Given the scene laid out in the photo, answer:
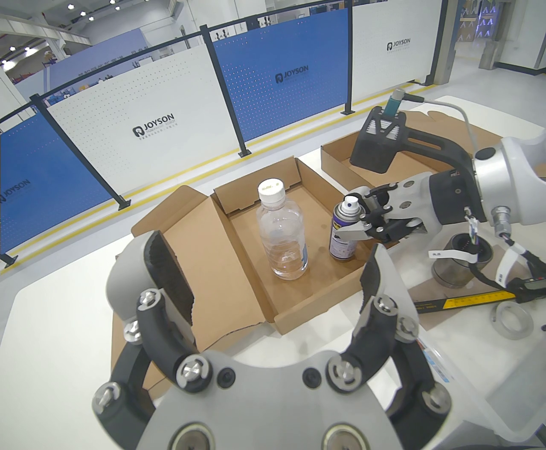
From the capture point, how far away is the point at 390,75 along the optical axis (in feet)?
8.320

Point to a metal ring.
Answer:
[510, 319]

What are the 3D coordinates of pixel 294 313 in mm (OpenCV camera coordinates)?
(32, 101, 259)

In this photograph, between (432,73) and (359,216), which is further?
(432,73)

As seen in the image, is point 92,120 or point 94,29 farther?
point 94,29

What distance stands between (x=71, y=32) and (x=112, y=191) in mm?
2078

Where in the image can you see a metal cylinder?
(460, 264)

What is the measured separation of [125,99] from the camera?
1.702 metres

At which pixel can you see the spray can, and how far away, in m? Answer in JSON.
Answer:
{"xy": [342, 248], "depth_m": 0.317}

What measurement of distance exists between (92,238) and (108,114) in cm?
119.8

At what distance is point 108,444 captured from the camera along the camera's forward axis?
24.6cm

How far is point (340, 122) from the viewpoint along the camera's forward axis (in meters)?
2.418

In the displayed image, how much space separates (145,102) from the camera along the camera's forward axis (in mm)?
1776

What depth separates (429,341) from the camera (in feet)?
0.625

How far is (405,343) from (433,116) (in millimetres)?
792

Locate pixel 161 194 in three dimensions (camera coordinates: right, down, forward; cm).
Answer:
(-118.1, -42.7, 220.4)

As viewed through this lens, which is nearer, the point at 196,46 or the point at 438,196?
the point at 438,196

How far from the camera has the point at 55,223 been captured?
83.54 inches

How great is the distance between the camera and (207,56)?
1.748 m

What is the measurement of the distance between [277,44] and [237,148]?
3.495 ft
